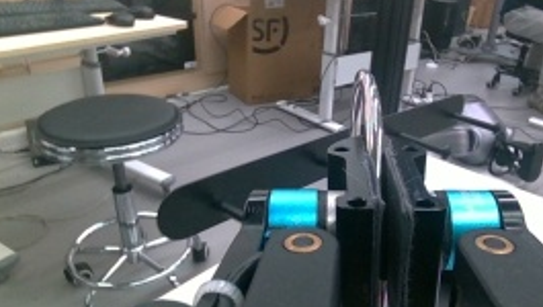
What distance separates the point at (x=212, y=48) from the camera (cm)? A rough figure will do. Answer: 279
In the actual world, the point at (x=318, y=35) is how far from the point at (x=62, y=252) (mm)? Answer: 1826
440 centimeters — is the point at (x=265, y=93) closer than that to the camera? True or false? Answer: True.
